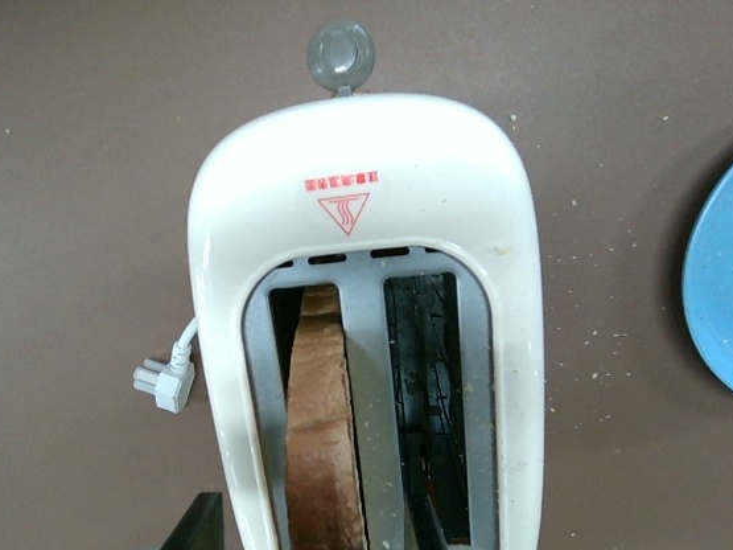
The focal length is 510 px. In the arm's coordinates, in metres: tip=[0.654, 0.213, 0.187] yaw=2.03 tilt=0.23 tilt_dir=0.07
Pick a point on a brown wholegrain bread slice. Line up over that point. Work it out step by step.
Brown wholegrain bread slice: at (324, 462)
Where the gripper would land: (313, 516)
Gap right in the picture ≈ 0.007 m
Gap up in the picture ≈ 0.032 m
Picture right, in the arm's axes = (cos(yaw), sin(yaw)) = (cos(2.03), sin(2.03)) = (-0.443, 0.896)
Picture up, in the arm's axes = (-sin(yaw), cos(yaw)) = (-0.896, -0.443)
Move = gap right × picture right + gap up × picture up = 0.007 × (-0.443, 0.896) + 0.032 × (-0.896, -0.443) = (-0.032, -0.008) m
Goal = tip + move = (0.654, 0.213) + (-0.032, -0.008) = (0.622, 0.205) m
Length of the move = √((-0.032)² + (-0.008)²) = 0.033 m
Lined up before the move (within 0.02 m)? 0.033 ≥ 0.02, so no
